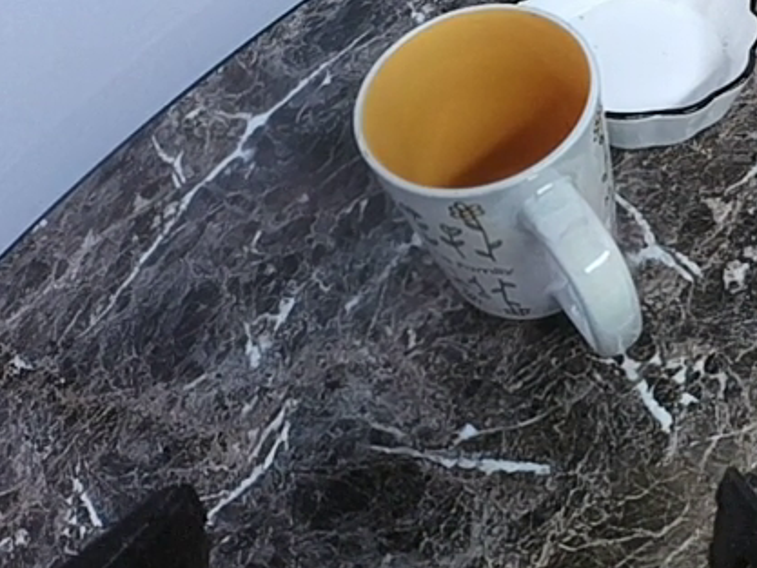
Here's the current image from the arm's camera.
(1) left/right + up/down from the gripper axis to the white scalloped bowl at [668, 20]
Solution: right by 13 cm; up by 4 cm
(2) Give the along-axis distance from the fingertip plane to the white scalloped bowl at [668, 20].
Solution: around 30 cm
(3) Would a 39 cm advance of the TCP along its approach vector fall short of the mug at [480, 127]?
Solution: no
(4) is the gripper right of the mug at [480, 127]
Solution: no
